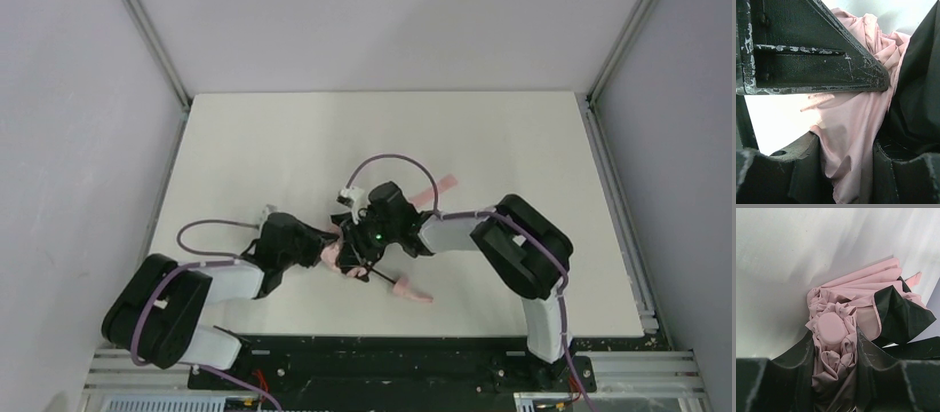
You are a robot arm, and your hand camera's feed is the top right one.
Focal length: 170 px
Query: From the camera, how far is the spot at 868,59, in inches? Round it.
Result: 4 inches
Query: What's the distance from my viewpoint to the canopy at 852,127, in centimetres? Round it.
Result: 11 centimetres
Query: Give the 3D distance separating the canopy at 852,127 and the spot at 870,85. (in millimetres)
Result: 33 millimetres
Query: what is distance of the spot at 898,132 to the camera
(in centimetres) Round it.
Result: 12 centimetres
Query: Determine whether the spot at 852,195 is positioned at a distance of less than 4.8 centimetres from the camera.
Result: no
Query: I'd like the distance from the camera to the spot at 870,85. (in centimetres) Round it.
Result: 12 centimetres
